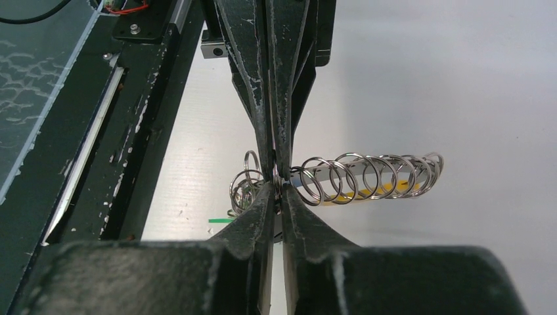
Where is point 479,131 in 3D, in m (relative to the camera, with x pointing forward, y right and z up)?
(0.333, 0.236, 0.031)

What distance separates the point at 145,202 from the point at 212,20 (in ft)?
0.759

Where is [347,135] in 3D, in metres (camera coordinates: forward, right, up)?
(0.334, 0.079, 0.026)

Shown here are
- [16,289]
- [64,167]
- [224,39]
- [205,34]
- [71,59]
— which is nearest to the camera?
[224,39]

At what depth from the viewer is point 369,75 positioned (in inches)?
14.55

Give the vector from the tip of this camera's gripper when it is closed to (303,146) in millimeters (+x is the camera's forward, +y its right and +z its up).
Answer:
(180, 28, 31)

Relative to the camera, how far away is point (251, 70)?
4.77 inches

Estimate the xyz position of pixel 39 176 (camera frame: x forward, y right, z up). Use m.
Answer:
(0.314, -0.272, -0.021)

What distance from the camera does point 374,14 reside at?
0.416 meters

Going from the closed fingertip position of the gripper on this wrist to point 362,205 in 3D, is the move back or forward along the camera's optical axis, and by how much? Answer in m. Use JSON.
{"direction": "forward", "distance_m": 0.151}

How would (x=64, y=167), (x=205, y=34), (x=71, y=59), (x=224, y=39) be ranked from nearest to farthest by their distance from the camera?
(x=224, y=39) → (x=205, y=34) → (x=64, y=167) → (x=71, y=59)

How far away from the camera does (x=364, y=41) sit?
39.4 cm

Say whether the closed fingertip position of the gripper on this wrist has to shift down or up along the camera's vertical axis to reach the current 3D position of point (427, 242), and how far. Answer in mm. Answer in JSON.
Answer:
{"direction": "down", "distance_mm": 68}

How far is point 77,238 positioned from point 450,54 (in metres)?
0.503

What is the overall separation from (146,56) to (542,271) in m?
0.516

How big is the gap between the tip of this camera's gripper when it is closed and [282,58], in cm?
6.6

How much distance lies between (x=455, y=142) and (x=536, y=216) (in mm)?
107

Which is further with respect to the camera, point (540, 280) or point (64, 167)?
point (64, 167)

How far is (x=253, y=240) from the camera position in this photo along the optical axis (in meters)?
0.079

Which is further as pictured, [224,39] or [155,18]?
[155,18]

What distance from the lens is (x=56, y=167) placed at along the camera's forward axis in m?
0.319

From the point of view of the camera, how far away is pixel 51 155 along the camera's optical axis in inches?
12.75

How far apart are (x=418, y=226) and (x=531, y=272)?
109 millimetres

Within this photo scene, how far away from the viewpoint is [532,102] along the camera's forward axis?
0.348m

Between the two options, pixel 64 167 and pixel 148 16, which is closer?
pixel 64 167

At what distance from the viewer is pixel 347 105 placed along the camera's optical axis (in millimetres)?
351

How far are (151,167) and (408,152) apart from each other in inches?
11.88
